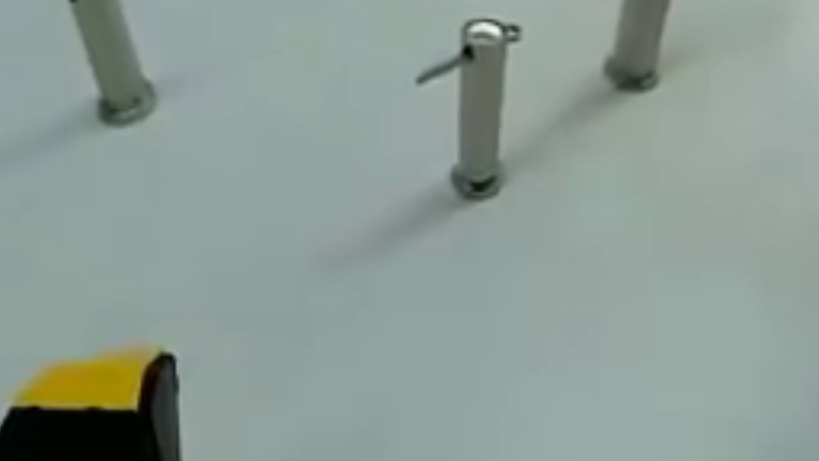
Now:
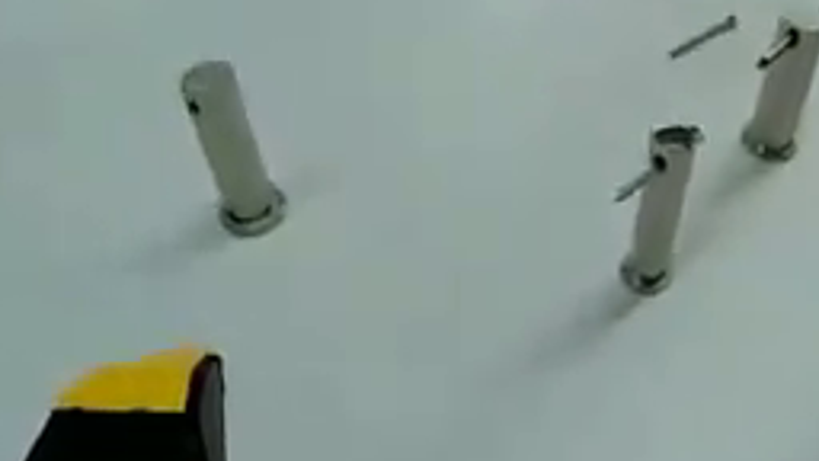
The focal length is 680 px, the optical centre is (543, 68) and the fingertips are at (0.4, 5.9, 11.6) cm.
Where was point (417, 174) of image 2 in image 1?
[281, 79]
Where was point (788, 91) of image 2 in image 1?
[646, 18]
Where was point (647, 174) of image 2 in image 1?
[454, 62]
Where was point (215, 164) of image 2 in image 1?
[94, 58]
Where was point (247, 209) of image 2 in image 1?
[120, 101]
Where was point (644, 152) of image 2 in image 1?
[456, 45]
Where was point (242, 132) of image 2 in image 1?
[118, 26]
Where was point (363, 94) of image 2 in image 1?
[247, 8]
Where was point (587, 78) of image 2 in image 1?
[462, 2]
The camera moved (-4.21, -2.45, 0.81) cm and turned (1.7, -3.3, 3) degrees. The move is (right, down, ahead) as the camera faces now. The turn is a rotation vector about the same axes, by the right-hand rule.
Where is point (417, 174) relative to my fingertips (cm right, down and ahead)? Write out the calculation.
In image 1: (281, 79)
Lens distortion: too large to triangulate
Depth by eye ≈ 26.2 cm
Right of the camera = (x - centre x) · depth / focal length = (417 - 543) · 26.2 / 680 = -4.9 cm
Down from the camera = (y - centre y) · depth / focal length = (174 - 68) · 26.2 / 680 = 4.1 cm
Offset = (right, down, depth) - fingertips = (-4.9, 4.1, 26.2) - (0.4, 5.9, 11.6) = (-5.3, -1.8, 14.6) cm
Between the fingers? no
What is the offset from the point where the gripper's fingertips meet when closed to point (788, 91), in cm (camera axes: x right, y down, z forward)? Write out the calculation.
In image 1: (646, 18)
Lens distortion: too large to triangulate
Depth by eye ≈ 25.7 cm
Right of the camera ≈ 9.7 cm
Down from the camera ≈ 0.9 cm
Offset = (right, down, depth) - fingertips = (9.7, 0.9, 25.7) - (0.4, 5.9, 11.6) = (9.3, -5.0, 14.1) cm
Between the fingers? no
